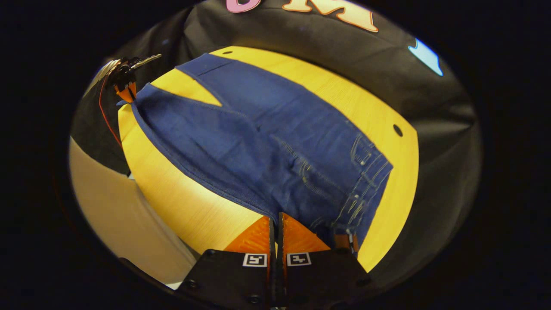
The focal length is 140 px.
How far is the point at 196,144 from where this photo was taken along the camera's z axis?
23.7cm

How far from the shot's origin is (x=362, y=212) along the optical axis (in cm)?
20.2

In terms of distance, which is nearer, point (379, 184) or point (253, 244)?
point (253, 244)

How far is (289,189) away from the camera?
8.49 inches

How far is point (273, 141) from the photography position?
0.829ft

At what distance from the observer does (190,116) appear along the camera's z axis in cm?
26.7

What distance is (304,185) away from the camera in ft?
0.725

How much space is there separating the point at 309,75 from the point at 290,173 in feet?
1.412

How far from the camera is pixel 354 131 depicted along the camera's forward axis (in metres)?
0.302

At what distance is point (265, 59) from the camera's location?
439 millimetres

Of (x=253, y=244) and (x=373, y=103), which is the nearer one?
(x=253, y=244)

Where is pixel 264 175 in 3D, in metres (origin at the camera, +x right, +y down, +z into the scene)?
(-0.019, 0.032, 0.222)

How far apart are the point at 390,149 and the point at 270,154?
35.8 centimetres

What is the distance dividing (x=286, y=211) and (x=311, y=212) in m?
0.043

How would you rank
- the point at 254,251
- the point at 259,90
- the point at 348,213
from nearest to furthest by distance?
1. the point at 254,251
2. the point at 348,213
3. the point at 259,90

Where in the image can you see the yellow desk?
[189,206]

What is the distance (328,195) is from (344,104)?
1.064ft

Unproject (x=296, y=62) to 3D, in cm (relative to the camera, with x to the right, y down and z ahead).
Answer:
(8.8, -46.9, 45.3)
